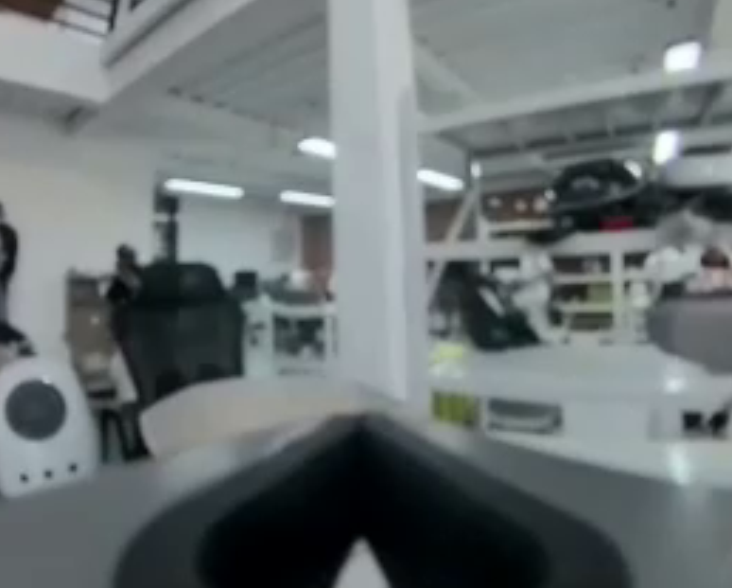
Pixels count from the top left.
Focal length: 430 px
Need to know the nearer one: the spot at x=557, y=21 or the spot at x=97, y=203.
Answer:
The spot at x=557, y=21
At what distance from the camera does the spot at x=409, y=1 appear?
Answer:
203 centimetres
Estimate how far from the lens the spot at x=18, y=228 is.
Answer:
305 centimetres
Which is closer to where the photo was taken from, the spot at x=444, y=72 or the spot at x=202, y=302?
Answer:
The spot at x=202, y=302
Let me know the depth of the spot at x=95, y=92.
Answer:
253 centimetres
